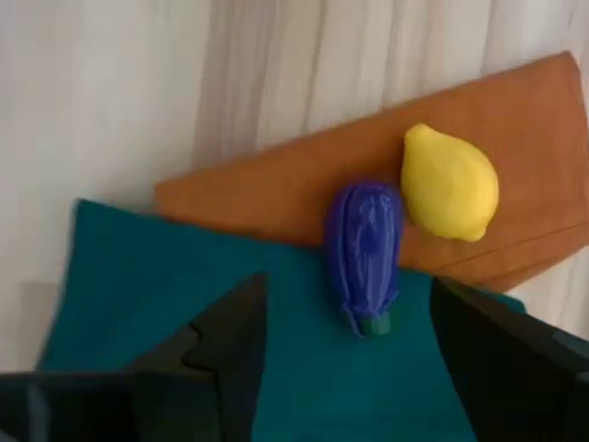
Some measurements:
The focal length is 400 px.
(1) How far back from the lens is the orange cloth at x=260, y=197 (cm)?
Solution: 18.0 centimetres
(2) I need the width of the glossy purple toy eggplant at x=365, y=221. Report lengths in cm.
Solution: 3.2 centimetres
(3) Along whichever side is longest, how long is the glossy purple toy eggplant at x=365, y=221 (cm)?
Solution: 7.1 centimetres
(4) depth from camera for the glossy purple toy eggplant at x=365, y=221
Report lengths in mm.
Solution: 176 millimetres
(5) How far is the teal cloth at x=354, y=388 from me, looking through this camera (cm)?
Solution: 20.2 centimetres
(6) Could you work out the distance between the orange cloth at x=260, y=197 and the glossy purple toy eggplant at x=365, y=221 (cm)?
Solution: 4.8 centimetres
